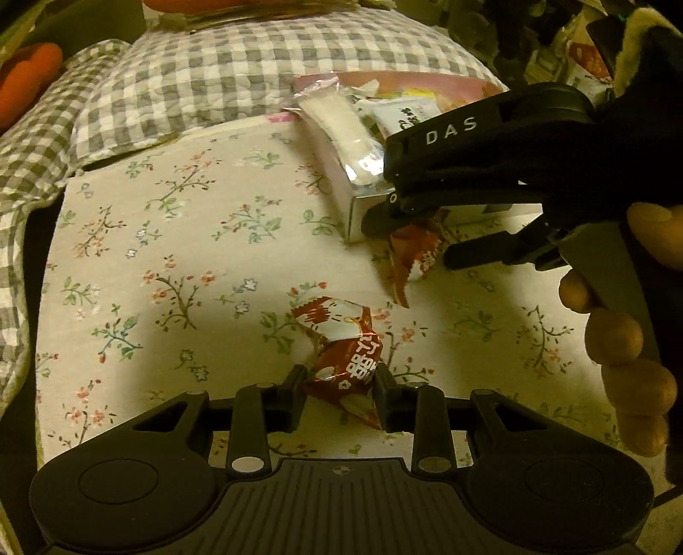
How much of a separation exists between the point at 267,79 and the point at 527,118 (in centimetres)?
28.8

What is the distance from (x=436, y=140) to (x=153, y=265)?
191 millimetres

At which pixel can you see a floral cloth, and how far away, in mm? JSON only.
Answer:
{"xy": [170, 264], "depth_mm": 194}

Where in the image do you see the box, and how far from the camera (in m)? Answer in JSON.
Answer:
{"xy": [358, 213], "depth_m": 0.189}

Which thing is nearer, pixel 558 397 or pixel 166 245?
pixel 558 397

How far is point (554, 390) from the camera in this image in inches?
6.82

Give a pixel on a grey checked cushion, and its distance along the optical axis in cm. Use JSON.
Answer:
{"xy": [239, 72], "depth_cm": 25.0}

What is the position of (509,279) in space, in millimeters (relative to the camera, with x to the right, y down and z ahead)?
(124, -11, 214)

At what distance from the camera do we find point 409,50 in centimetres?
29.0

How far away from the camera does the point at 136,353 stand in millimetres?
162

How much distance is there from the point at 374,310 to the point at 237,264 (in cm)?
9.2

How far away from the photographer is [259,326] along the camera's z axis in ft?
0.593

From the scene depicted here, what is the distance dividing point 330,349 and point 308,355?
0.127 ft

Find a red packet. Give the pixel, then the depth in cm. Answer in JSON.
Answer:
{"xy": [345, 354], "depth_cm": 14.0}

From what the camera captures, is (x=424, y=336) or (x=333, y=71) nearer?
(x=424, y=336)

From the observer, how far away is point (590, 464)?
0.047m

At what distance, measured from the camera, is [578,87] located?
3.240ft

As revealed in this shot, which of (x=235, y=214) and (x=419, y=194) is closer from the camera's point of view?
(x=419, y=194)

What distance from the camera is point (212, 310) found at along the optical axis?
182mm

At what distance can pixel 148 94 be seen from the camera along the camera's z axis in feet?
0.739

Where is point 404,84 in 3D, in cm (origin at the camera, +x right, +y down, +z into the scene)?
(7.0, -23.7, 29.9)
